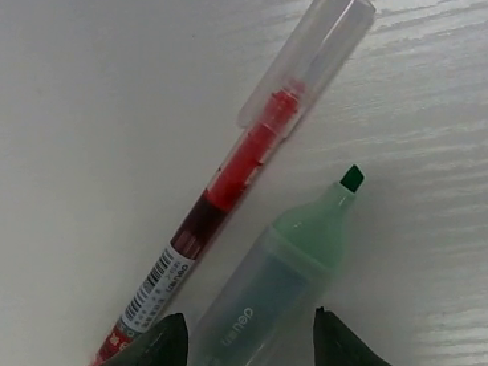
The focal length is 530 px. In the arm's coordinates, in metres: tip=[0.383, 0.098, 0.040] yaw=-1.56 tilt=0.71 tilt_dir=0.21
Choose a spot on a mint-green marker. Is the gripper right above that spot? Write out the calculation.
Mint-green marker: pixel (293, 260)
Spot straight below the gripper: (249, 324)
Offset right in the image ≈ 0.013 m
Offset up in the image ≈ 0.019 m
Image right, in the arm's axes = (cos(yaw), sin(yaw)) = (cos(-1.56), sin(-1.56)) = (0.011, -1.000)
Image up, in the arm's axes = (-sin(yaw), cos(yaw)) = (1.000, 0.011)
Move = offset right · image right + offset up · image up = 0.013 · (0.011, -1.000) + 0.019 · (1.000, 0.011) = (0.019, -0.013) m
Target = tip + move = (0.383, 0.098) + (0.019, -0.013) = (0.402, 0.085) m
Distance to move = √(0.019² + (-0.013)²) = 0.023 m
Lined up (within 0.02 m)? 0.023 ≥ 0.02, so no
